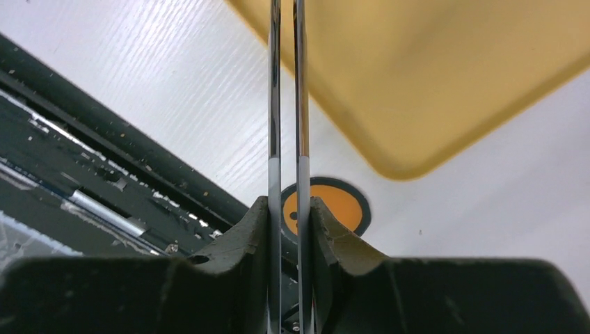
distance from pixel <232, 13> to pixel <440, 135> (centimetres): 18
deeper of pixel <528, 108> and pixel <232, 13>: pixel <528, 108>
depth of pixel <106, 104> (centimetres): 23
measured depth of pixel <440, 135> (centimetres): 25
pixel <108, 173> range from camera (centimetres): 26
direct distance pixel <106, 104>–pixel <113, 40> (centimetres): 5
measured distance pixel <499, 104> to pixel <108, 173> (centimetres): 33
